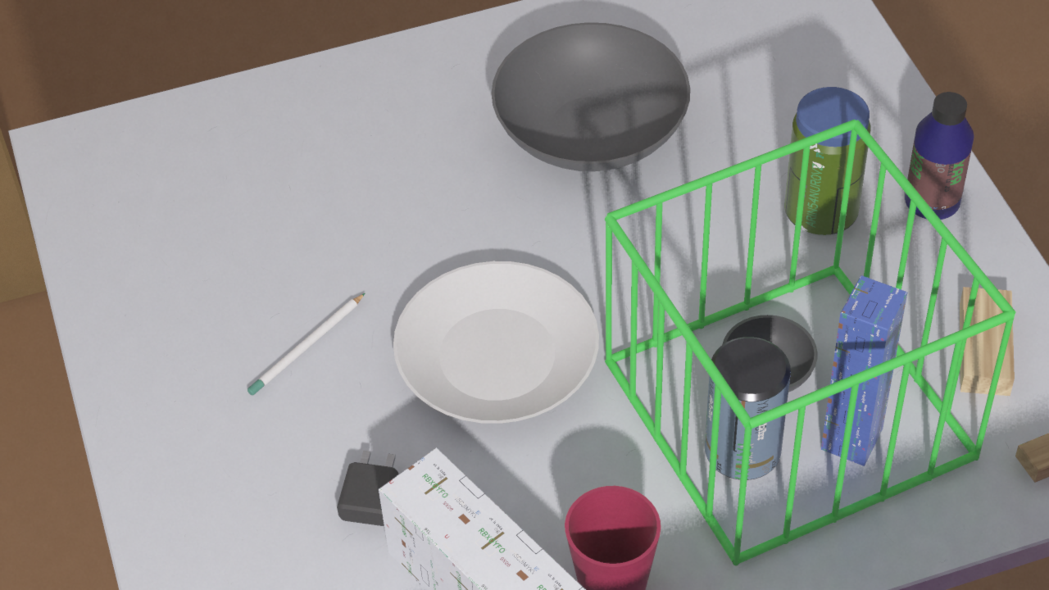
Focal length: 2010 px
the jar at (827, 160) depth estimate = 6 feet.
estimated 3D distance, the plate at (496, 342) to the point at (1014, 142) = 5 feet.
depth to the plug at (365, 490) = 6 feet.
